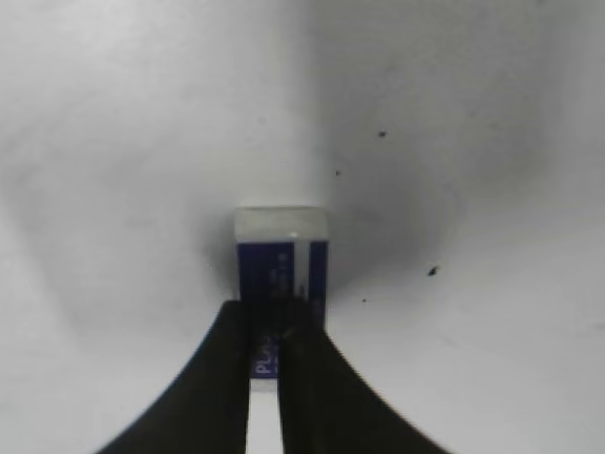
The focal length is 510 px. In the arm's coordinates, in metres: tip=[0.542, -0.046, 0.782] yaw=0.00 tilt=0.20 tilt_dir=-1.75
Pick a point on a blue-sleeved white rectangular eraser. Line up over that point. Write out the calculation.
Blue-sleeved white rectangular eraser: at (282, 263)
Where the gripper would land: (266, 340)
Error right in the picture: about 0.003 m
Error up in the picture: about 0.021 m
Picture right, in the arm's axes = (cos(yaw), sin(yaw)) = (cos(0.00), sin(0.00)) = (1.000, 0.000)
Picture up, in the arm's axes = (-sin(yaw), cos(yaw)) = (0.000, 1.000)
Move = error right * picture right + error up * picture up = 0.003 * (1.000, 0.000) + 0.021 * (0.000, 1.000) = (0.003, 0.021) m
Target = tip + move = (0.542, -0.046) + (0.003, 0.021) = (0.545, -0.025) m
Length of the move = sqrt(0.003^2 + 0.021^2) = 0.021 m
Lined up before the move (within 0.02 m)? 0.021 >= 0.02, so no
